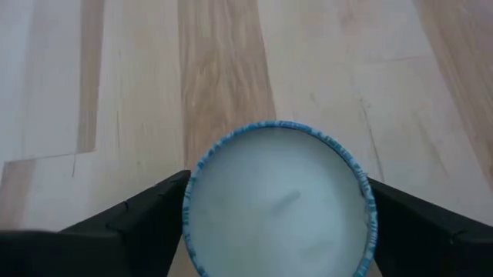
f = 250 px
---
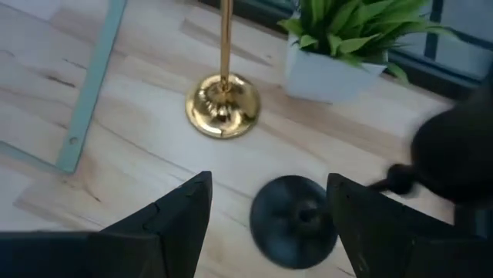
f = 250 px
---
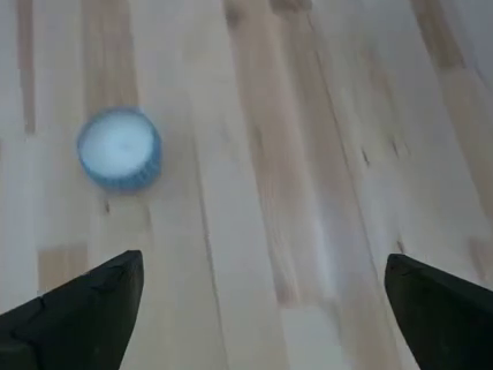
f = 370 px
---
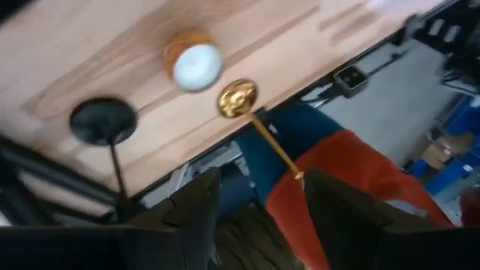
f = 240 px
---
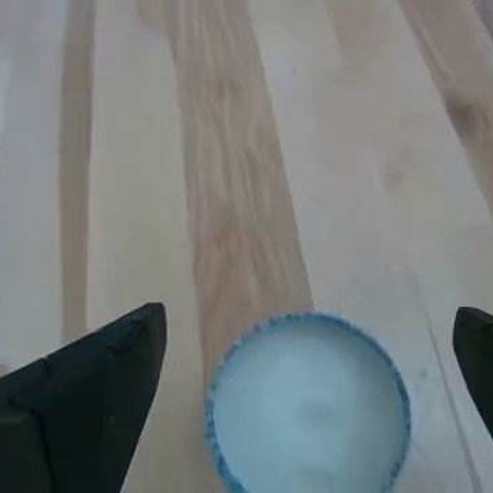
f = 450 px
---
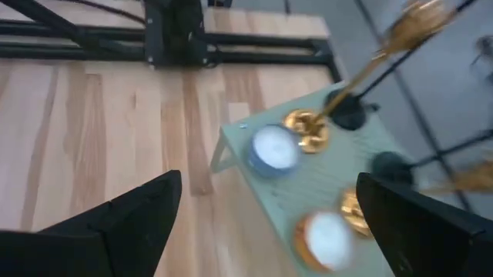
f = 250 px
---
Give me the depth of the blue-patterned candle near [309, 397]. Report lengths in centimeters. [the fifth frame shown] It's about 13.6 centimeters away.
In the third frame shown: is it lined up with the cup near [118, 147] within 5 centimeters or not no
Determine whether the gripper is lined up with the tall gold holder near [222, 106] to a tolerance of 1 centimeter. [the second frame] no
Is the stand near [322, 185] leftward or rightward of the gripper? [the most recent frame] Confirmed: right.
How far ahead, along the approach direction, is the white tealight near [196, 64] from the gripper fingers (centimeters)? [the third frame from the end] Around 16.2 centimeters to go.
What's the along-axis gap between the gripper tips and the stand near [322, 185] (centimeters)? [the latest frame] Something like 17.6 centimeters.
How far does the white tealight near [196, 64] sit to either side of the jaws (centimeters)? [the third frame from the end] Best guess: 5.6 centimeters to the left.
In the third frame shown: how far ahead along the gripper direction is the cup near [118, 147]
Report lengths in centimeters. The cup near [118, 147] is 18.2 centimeters ahead.
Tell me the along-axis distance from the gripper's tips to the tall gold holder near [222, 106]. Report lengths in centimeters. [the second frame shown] The tall gold holder near [222, 106]: 11.4 centimeters.
